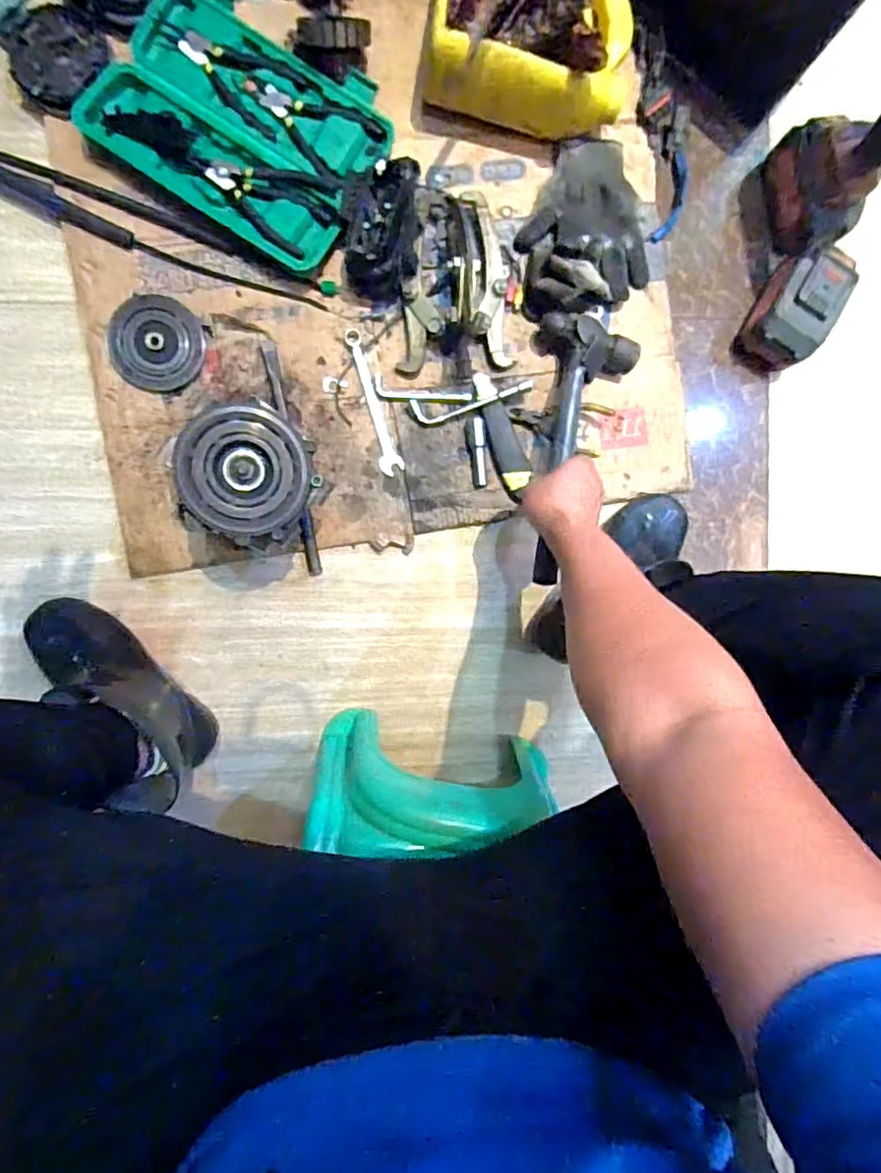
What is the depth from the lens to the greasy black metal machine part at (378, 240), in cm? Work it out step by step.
Edge pixels: (389, 160), (380, 303)
Actual size across the line of sight: about 15.7 cm
Apparent size = sqrt((389 - 380)^2 + (303 - 160)^2) = 143 px
Focal length: about 570 px
Depth = focal length * actual size / apparent size = 570 * 15.7 / 143 = 62.6 cm
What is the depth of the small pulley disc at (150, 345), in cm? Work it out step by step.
Edge pixels: (155, 294), (155, 394)
Actual size across the line of sight: about 11.3 cm
Apparent size = 394 - 294 = 100 px
Depth = focal length * actual size / apparent size = 570 * 11.3 / 100 = 64.4 cm
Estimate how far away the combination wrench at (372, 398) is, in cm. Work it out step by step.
Edge pixels: (346, 330), (395, 475)
Actual size across the line of sight: about 18.1 cm
Apparent size = sqrt((395 - 346)^2 + (475 - 330)^2) = 153 px
Depth = focal length * actual size / apparent size = 570 * 18.1 / 153 = 67.4 cm
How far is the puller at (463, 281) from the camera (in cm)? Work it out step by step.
Edge pixels: (420, 186), (411, 378)
Actual size across the line of sight: about 21.3 cm
Apparent size = sqrt((420 - 411)^2 + (378 - 186)^2) = 192 px
Depth = focal length * actual size / apparent size = 570 * 21.3 / 192 = 63.2 cm
